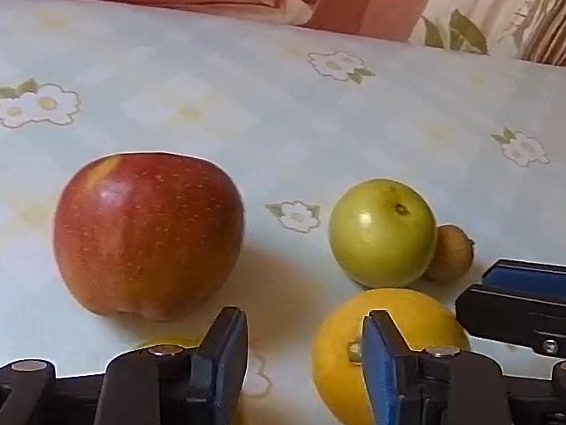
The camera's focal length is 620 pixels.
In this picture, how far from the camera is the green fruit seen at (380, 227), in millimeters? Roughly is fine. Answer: 253 millimetres
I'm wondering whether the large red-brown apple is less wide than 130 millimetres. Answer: Yes
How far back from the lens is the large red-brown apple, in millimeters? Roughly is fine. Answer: 194 millimetres
